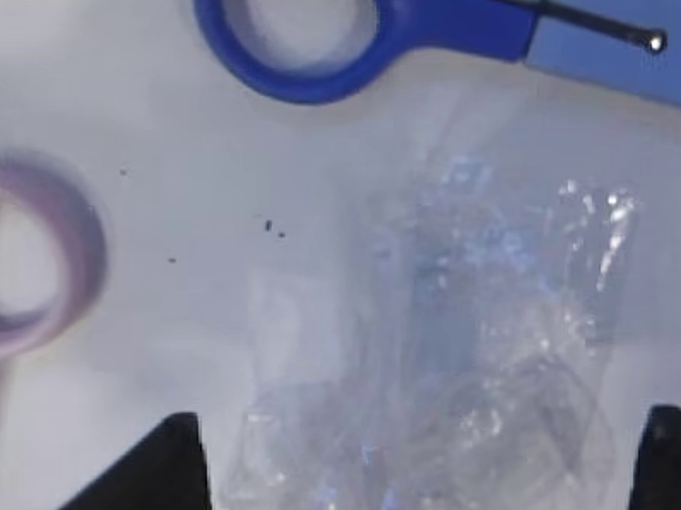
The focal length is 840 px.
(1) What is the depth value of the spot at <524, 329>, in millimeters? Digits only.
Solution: 151
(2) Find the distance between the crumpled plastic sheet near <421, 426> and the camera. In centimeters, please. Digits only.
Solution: 15.9
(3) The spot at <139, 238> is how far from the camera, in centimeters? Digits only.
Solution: 15.6
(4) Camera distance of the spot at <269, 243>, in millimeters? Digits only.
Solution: 153
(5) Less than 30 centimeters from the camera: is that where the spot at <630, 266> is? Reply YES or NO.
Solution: YES
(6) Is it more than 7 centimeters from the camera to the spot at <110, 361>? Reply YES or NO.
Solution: YES
